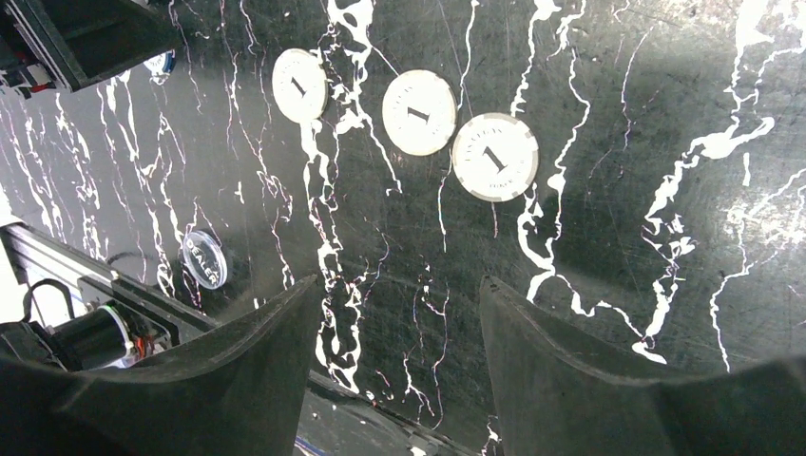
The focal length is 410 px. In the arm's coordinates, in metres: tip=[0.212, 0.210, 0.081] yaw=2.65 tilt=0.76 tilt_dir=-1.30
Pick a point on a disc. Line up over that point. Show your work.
Disc: pixel (496, 142)
Spot straight below the gripper: (474, 230)
Offset right in the image ≈ 0.010 m
Offset up in the image ≈ 0.044 m
Image right, in the arm's axes = (cos(yaw), sin(yaw)) = (cos(2.65), sin(2.65)) = (-0.882, 0.472)
Image up, in the arm's axes = (-sin(yaw), cos(yaw)) = (-0.472, -0.882)
Move = offset right × image right + offset up × image up = 0.010 × (-0.882, 0.472) + 0.044 × (-0.472, -0.882) = (-0.030, -0.034) m
Target = tip + move = (0.212, 0.210) + (-0.030, -0.034) = (0.182, 0.176) m
Length of the move = √((-0.030)² + (-0.034)²) = 0.045 m
Lined up before the move (within 0.02 m)? 0.045 ≥ 0.02, so no
